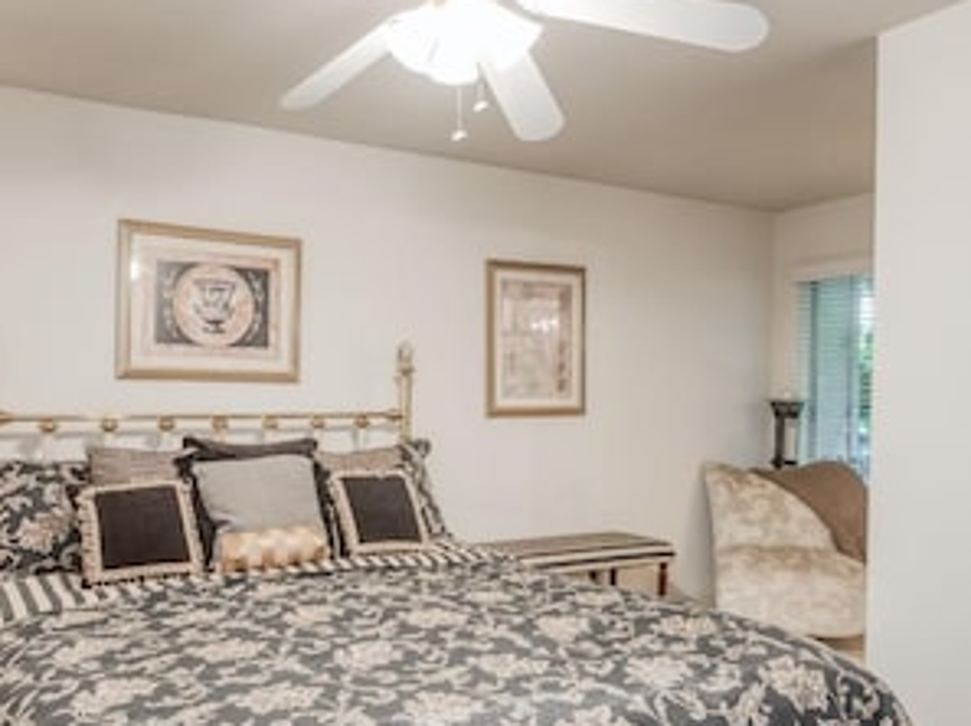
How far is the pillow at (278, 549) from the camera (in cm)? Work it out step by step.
Edge pixels: (213, 553), (329, 544)
Physical size ≈ 38.6 cm
Apparent size = √((329 - 213)² + (553 - 544)²) = 116 px
Focal length ≈ 920 px
Depth = focal length × physical size / apparent size = 920 × 38.6 / 116 = 306.1 cm
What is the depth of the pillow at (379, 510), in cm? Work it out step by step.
Edge pixels: (335, 510), (423, 511)
Physical size ≈ 32.0 cm
Apparent size = √((423 - 335)² + (511 - 510)²) = 88 px
Depth = focal length × physical size / apparent size = 920 × 32.0 / 88 = 334.5 cm
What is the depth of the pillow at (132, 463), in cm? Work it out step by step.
Edge pixels: (85, 465), (178, 465)
Physical size ≈ 32.5 cm
Apparent size = 178 - 85 = 93 px
Depth = focal length × physical size / apparent size = 920 × 32.5 / 93 = 321.5 cm
